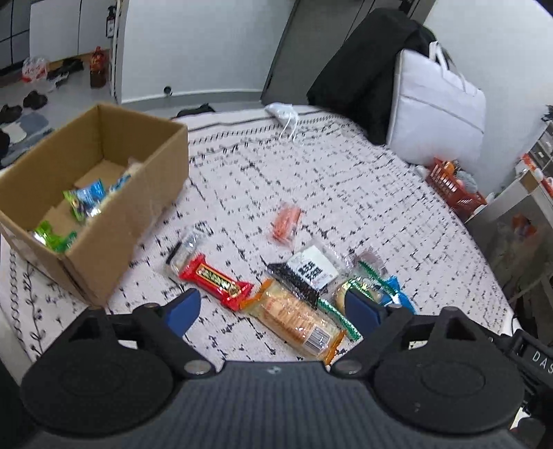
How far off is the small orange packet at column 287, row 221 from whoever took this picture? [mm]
323 mm.
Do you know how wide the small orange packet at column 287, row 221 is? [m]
0.030 m.
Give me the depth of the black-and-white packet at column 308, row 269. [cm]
27.8 cm.
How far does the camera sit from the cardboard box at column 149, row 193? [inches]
9.0 in.
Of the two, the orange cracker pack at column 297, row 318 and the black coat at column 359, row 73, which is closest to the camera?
The orange cracker pack.
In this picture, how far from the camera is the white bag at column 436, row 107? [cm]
49.6 cm.
